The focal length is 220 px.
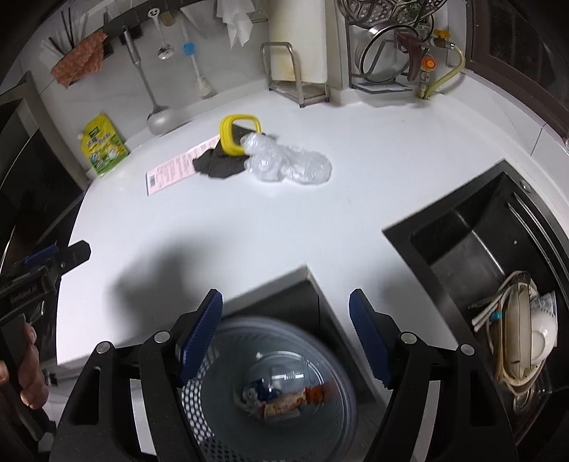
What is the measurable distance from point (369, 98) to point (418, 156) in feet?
0.822

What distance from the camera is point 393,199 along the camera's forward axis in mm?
257

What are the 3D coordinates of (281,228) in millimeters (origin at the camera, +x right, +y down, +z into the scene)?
(-4, -17, 257)

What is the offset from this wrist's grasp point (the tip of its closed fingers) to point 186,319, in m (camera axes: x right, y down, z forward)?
(-0.045, -0.002, -0.043)

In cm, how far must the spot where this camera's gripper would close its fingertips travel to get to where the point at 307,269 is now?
10.3

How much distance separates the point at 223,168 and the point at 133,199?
0.212m

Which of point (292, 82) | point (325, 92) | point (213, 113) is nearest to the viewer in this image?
point (325, 92)

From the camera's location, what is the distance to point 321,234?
0.244 metres

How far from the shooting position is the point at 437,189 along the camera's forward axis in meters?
0.255

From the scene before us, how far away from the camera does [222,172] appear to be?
0.324 metres

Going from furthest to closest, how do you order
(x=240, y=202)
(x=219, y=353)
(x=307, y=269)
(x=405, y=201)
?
(x=219, y=353)
(x=240, y=202)
(x=405, y=201)
(x=307, y=269)

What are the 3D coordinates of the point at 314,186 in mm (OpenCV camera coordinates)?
(39, -77, 288)

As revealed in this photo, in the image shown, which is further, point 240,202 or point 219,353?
point 219,353

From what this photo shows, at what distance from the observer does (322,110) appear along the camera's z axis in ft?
1.389

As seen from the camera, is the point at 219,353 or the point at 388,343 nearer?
the point at 388,343

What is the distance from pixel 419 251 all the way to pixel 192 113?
66.4cm

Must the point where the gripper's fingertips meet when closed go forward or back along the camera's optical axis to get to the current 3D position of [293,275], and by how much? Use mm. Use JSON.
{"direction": "forward", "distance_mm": 103}

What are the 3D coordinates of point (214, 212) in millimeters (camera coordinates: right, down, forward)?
(-99, -42, 289)

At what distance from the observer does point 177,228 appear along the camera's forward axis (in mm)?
285

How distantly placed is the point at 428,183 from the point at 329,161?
0.156m

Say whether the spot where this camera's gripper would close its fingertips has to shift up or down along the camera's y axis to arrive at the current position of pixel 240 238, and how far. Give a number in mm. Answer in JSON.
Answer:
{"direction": "up", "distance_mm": 42}

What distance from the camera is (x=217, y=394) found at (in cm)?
33.6

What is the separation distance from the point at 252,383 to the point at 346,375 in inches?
12.10

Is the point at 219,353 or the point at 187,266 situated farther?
the point at 219,353

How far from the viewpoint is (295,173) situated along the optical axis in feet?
0.952

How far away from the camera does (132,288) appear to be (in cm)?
24.1

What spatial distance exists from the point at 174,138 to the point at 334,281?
53.1cm
